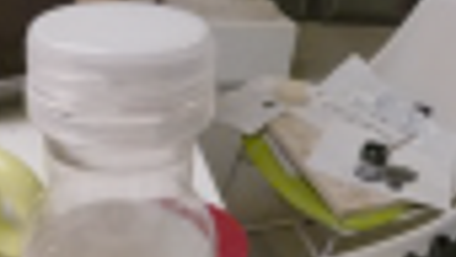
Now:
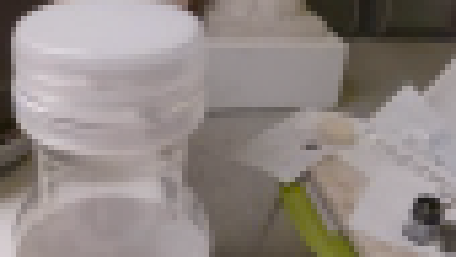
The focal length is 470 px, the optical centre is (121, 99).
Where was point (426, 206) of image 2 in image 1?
[373, 150]
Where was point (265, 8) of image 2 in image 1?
out of view
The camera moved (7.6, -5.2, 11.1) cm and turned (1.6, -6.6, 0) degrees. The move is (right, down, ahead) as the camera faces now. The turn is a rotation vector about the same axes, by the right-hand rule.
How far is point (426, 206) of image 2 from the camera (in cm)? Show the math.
Match in image 1: (373, 150)
Lens distortion: too large to triangulate
Depth ≈ 60.7 cm
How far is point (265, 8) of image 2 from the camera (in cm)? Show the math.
Match in image 1: out of view, so can't triangulate
Depth ≈ 195.3 cm
